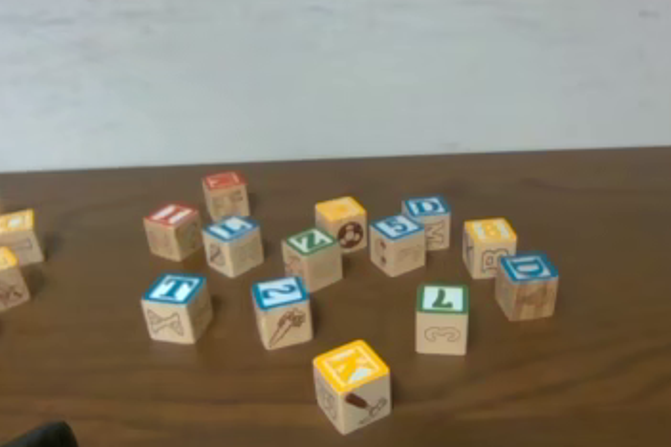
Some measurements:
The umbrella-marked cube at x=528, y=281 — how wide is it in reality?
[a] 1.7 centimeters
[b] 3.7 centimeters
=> b
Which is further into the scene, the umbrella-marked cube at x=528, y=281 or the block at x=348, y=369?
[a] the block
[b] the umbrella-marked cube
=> b
